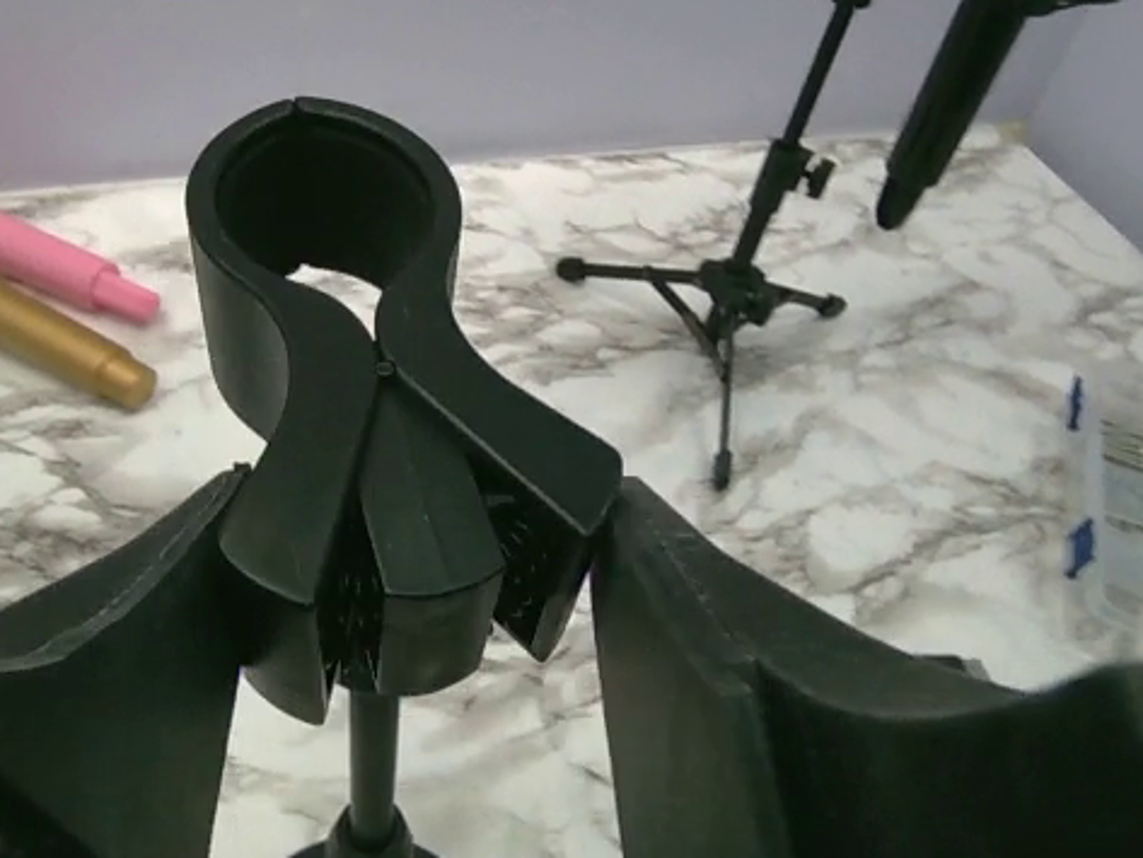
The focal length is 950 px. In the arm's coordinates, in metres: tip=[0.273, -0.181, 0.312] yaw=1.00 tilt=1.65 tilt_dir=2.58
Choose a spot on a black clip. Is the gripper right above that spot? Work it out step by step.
Black clip: at (424, 503)
Spot straight below the gripper: (434, 500)
Error right in the picture ≈ -0.002 m
Error up in the picture ≈ -0.016 m
Picture right, in the arm's axes = (cos(yaw), sin(yaw)) = (cos(1.00), sin(1.00)) = (0.540, 0.841)
Picture up, in the arm's axes = (-sin(yaw), cos(yaw)) = (-0.841, 0.540)
Move = error right × picture right + error up × picture up = -0.002 × (0.540, 0.841) + (-0.016) × (-0.841, 0.540) = (0.012, -0.010) m
New position = tip + move = (0.273, -0.181) + (0.012, -0.010) = (0.285, -0.191) m
Distance to move = √(0.012² + (-0.010)²) = 0.016 m
Lined up (within 0.02 m)? 0.016 < 0.02, so yes
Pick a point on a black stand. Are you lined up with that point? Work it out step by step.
Black stand: at (745, 298)
Spot straight below the gripper: (434, 500)
Error right in the picture ≈ 0.196 m
Error up in the picture ≈ 0.336 m
Picture right, in the arm's axes = (cos(yaw), sin(yaw)) = (cos(1.00), sin(1.00)) = (0.540, 0.841)
Picture up, in the arm's axes = (-sin(yaw), cos(yaw)) = (-0.841, 0.540)
Move = error right × picture right + error up × picture up = 0.196 × (0.540, 0.841) + 0.336 × (-0.841, 0.540) = (-0.177, 0.346) m
New position = tip + move = (0.273, -0.181) + (-0.177, 0.346) = (0.096, 0.165) m
Distance to move = √((-0.177)² + 0.346²) = 0.389 m
Lined up (within 0.02 m)? 0.389 ≥ 0.02, so no
